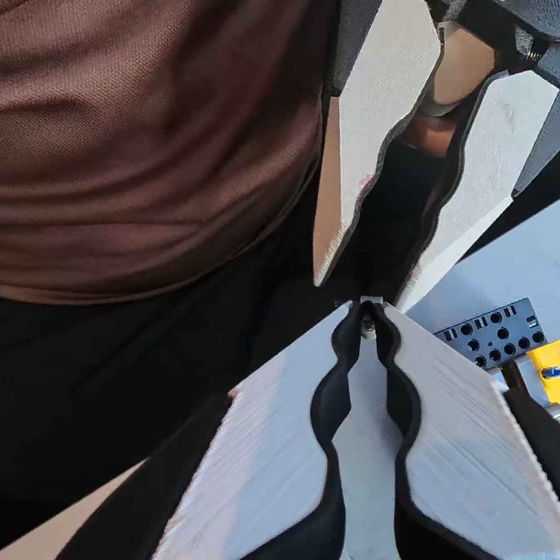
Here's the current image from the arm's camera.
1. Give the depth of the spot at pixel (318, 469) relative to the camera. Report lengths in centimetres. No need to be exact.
~7 cm.
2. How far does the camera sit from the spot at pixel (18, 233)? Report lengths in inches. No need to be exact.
~10 in.
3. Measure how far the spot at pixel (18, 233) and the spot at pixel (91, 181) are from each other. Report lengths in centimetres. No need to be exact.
~5 cm.
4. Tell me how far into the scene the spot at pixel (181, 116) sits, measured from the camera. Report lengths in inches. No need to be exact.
~10 in.
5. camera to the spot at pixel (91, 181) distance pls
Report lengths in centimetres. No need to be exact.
~24 cm.
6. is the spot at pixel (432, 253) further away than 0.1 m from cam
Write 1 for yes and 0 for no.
1
